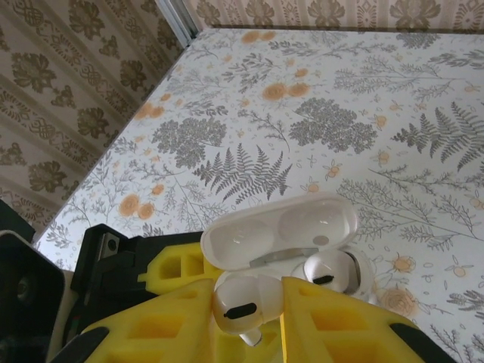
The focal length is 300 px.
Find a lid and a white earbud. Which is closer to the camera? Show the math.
Lid: at (288, 228), depth ≈ 11.0 cm
White earbud: at (247, 302), depth ≈ 8.3 cm
Depths: 8.3 < 11.0
Answer: white earbud
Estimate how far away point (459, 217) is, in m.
0.30
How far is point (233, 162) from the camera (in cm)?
45.1
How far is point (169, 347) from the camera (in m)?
0.06
